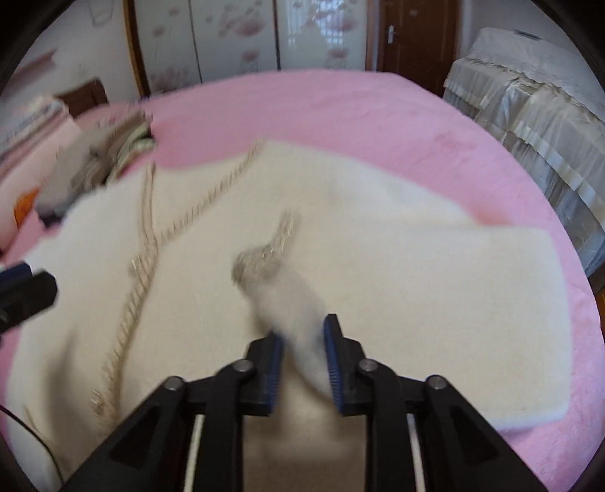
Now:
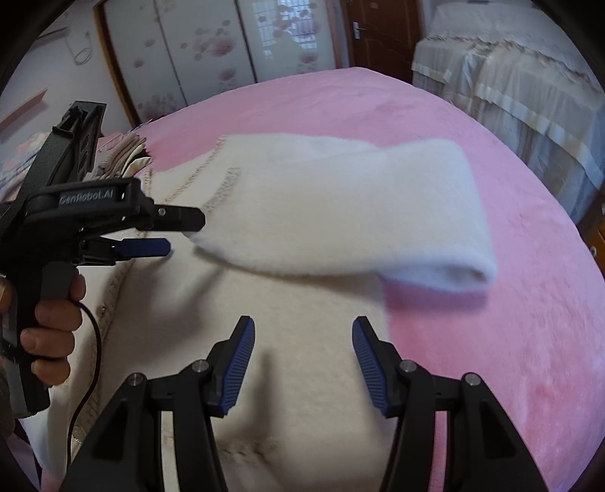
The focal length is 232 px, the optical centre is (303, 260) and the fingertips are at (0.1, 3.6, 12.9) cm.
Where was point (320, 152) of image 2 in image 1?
[400, 203]
